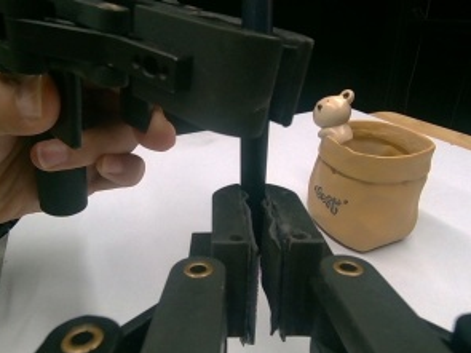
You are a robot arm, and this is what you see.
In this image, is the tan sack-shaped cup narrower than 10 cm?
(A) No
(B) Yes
(B)
